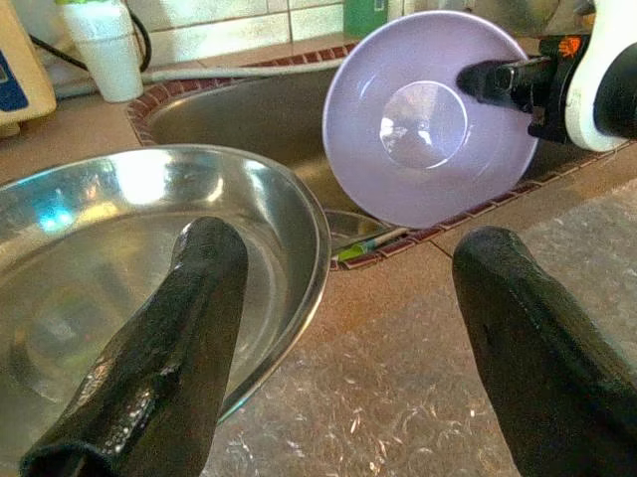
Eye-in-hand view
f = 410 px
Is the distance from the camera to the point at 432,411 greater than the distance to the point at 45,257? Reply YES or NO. NO
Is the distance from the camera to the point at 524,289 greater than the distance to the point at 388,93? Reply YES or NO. NO
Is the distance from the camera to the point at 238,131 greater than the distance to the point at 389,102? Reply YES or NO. YES
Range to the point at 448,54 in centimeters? approximately 27.2 cm
